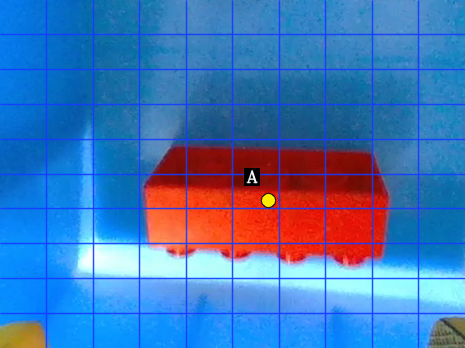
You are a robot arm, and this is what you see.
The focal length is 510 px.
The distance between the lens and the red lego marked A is 132 mm.
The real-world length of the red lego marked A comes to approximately 64 mm.
